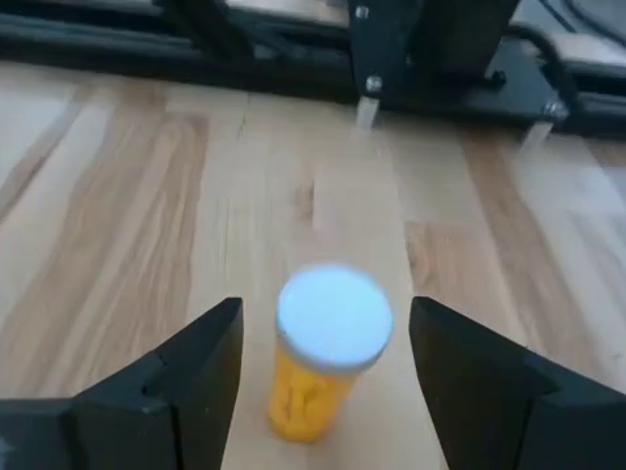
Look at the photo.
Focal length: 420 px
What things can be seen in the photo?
An orange bottle with a white lid, a wooden surface, gripper fingers, black metal equipment and cables

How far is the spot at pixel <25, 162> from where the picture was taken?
19.5 cm

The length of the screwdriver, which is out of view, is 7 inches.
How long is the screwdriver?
The screwdriver is 7 inches long.

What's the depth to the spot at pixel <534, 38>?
25.4 cm

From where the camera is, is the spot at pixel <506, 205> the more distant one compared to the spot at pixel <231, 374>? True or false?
True

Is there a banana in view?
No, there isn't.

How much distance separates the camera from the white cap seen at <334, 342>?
9.1 cm

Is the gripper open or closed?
The gripper is open.

